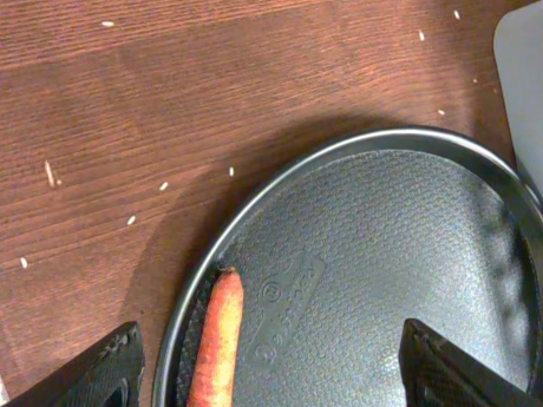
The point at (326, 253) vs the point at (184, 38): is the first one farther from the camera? Yes.
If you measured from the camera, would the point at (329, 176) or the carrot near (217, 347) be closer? The carrot near (217, 347).
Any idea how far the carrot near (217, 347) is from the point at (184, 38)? 18.9 cm.
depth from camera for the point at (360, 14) 27.7 cm.
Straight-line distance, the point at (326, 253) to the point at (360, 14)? 17.4 cm.
